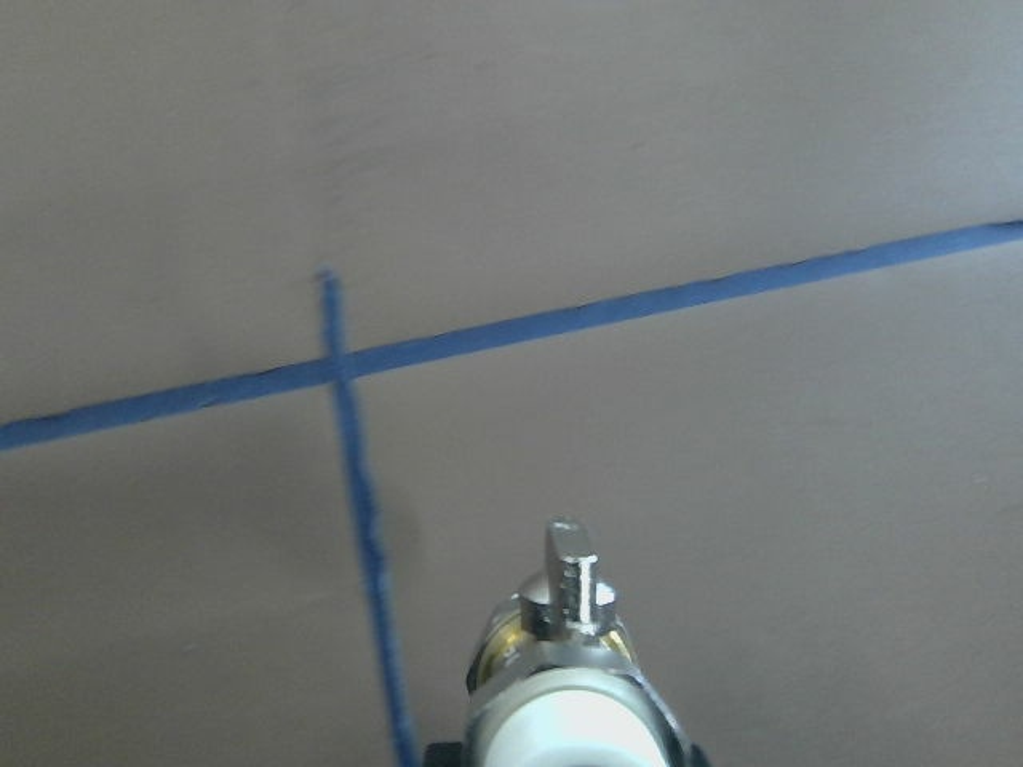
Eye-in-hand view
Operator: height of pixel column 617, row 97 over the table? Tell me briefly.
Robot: It's 0.0 cm up.
